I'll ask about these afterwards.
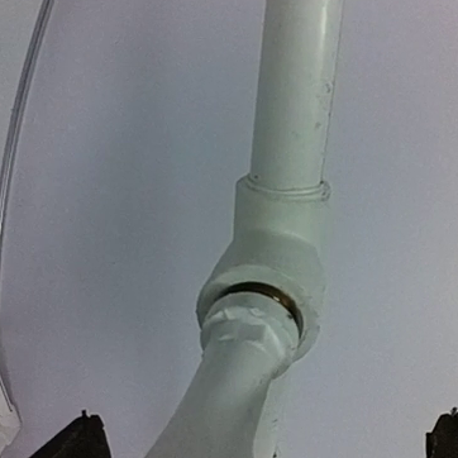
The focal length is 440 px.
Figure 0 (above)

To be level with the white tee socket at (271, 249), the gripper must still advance 2.2 inches.
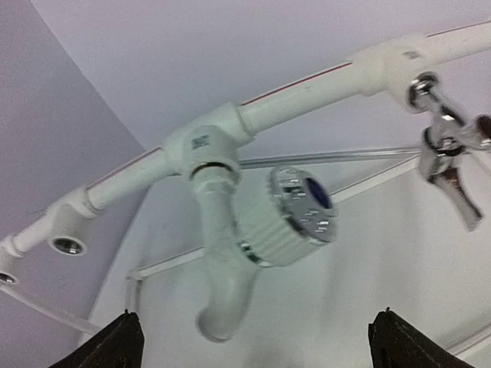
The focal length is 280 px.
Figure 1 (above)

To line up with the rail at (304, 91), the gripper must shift right.
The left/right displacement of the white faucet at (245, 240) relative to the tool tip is 0.3 inches left.
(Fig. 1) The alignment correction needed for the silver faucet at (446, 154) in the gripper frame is 4.8 inches right and 1.6 inches up.
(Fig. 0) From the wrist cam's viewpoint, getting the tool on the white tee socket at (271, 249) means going up.
